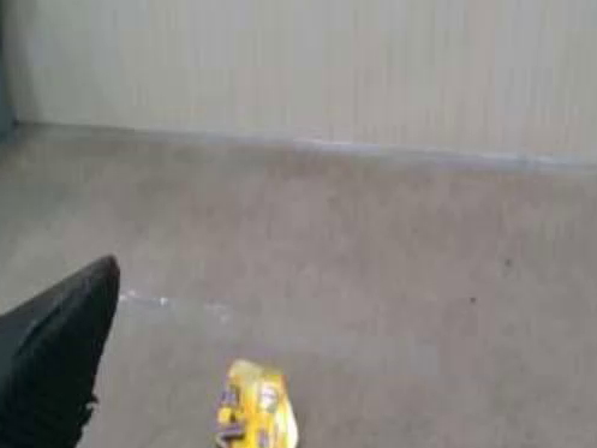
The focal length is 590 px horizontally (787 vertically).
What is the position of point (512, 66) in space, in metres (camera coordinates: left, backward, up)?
(-0.365, -0.998, 0.200)

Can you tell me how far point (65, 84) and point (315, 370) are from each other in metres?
0.837

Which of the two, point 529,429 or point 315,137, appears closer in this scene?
point 529,429

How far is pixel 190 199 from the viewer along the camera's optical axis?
3.289 feet

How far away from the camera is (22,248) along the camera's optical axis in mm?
915

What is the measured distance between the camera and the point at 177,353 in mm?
701

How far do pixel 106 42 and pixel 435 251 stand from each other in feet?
2.391

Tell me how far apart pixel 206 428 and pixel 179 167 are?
554mm

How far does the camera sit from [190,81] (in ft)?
3.838

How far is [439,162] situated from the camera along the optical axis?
3.492ft

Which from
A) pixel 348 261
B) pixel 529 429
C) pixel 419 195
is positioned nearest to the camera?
pixel 529 429

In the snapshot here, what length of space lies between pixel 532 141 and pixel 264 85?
1.628ft

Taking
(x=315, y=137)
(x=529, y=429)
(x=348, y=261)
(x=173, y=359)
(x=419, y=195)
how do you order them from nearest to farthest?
(x=529, y=429) → (x=173, y=359) → (x=348, y=261) → (x=419, y=195) → (x=315, y=137)

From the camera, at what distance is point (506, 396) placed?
61.4 cm

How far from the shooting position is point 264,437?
55.1 centimetres

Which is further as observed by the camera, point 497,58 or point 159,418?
point 497,58

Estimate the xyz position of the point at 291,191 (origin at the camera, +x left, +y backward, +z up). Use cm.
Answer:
(1.1, -100.8, 4.0)

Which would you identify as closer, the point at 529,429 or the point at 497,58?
the point at 529,429

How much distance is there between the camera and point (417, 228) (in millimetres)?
898

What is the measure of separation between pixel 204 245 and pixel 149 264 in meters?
0.084

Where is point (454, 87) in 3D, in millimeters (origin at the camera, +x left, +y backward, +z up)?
(-276, -1038, 180)

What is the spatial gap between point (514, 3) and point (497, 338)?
0.472m

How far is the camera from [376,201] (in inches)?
38.00
